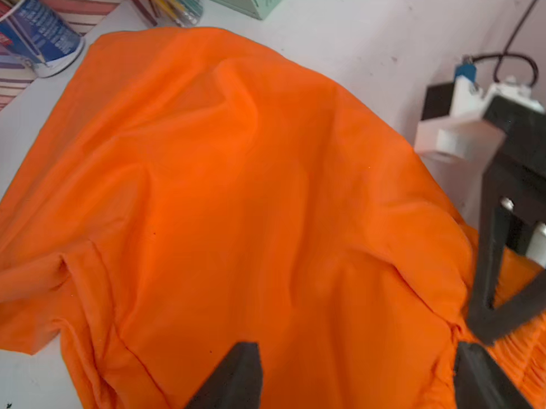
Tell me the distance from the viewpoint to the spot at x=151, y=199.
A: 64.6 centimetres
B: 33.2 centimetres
B

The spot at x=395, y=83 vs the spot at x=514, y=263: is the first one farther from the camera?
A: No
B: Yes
B

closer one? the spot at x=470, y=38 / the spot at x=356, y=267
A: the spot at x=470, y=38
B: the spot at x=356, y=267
B

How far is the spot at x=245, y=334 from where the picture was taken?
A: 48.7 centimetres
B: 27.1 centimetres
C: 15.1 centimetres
B

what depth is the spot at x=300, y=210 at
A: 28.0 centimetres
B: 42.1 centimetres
A

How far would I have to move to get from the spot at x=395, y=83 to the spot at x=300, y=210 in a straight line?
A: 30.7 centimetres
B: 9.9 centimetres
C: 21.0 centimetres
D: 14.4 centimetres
D

